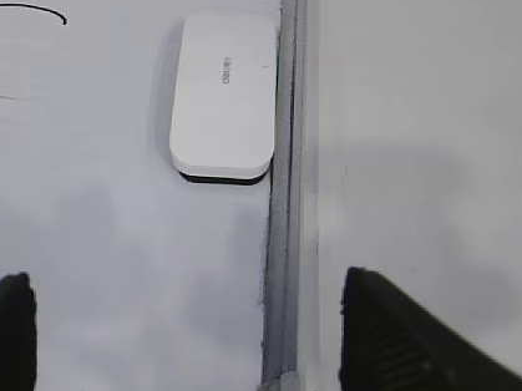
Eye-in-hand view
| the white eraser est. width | 64 mm. |
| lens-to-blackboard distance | 429 mm. |
